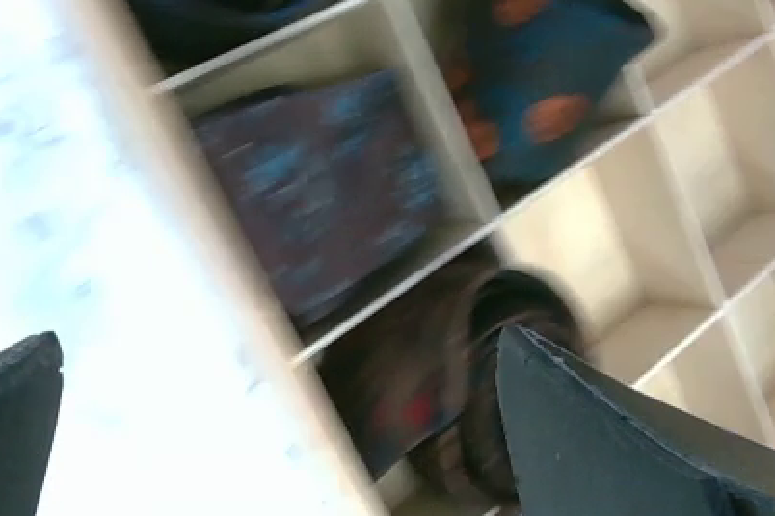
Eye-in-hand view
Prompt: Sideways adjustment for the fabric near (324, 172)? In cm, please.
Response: Right: 1.5 centimetres.

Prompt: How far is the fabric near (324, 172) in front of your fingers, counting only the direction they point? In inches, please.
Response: 4.1 inches.

